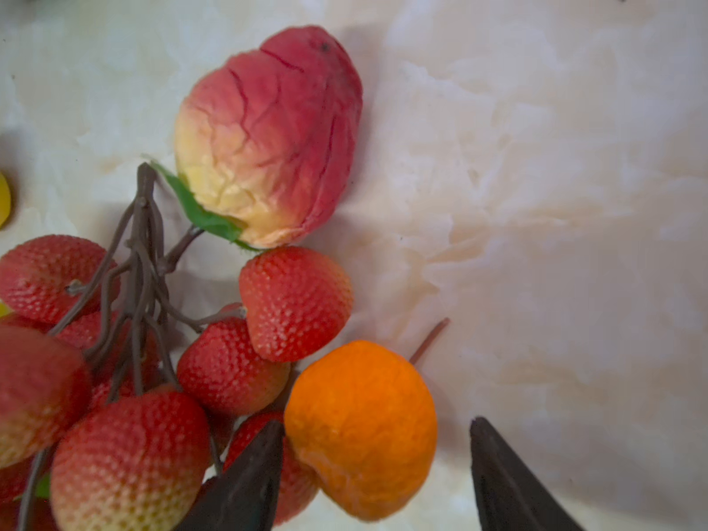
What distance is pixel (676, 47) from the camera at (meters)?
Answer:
Depth: 0.084 meters.
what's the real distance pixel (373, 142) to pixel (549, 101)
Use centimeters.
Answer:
My estimate is 6.2 centimeters.
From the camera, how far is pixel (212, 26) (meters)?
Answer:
Depth: 0.139 meters.
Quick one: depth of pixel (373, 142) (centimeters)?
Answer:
Close to 11.7 centimeters.
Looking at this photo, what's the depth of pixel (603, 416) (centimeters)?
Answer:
Roughly 9.5 centimeters from the viewpoint.
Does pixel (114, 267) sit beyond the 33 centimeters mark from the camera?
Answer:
No
